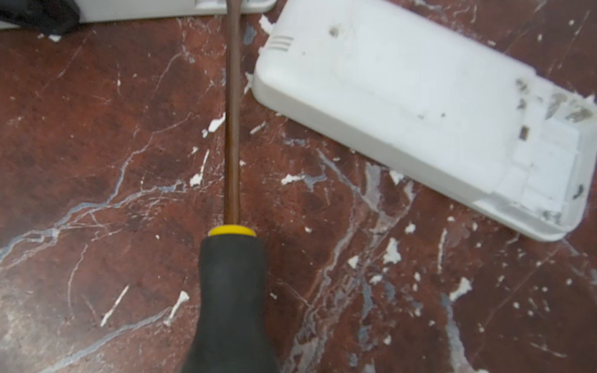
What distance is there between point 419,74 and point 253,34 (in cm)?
6.7

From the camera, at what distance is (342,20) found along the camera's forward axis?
136 millimetres

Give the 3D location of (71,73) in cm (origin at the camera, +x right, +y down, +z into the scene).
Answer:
(-9.0, -4.2, 11.8)

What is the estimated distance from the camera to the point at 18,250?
0.094 metres

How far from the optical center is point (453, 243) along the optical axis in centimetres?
14.1

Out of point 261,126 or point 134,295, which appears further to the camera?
point 261,126

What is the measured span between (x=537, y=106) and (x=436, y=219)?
0.051 meters

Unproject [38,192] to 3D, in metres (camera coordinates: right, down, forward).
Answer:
(-0.094, 0.001, 0.102)

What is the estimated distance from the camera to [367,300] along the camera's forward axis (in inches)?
4.91

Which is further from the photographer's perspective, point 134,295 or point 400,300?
point 400,300

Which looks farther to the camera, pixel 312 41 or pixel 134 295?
pixel 312 41

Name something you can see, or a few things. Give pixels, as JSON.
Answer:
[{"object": "black-and-yellow screwdriver", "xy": [226, 324]}]

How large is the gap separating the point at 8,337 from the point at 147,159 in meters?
0.075

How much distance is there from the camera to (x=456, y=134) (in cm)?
13.4

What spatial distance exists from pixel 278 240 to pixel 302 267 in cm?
1.3

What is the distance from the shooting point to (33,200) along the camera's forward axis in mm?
101

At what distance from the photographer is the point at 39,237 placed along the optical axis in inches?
3.85

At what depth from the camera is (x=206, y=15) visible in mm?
141
